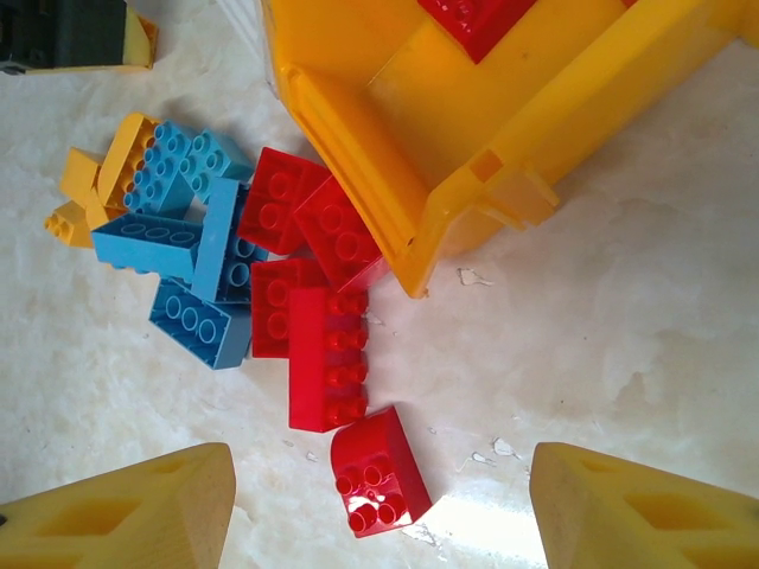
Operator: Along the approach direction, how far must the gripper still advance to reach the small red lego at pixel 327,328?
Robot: 108mm
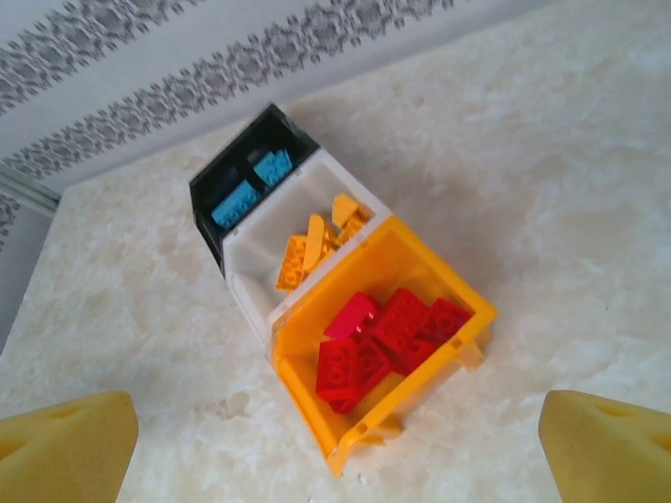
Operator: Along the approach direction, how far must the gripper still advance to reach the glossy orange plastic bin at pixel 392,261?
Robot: 255mm
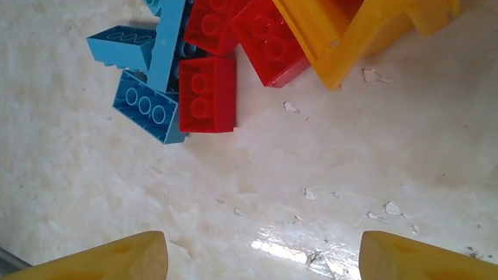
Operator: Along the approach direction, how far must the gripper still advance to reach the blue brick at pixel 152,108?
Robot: 155mm
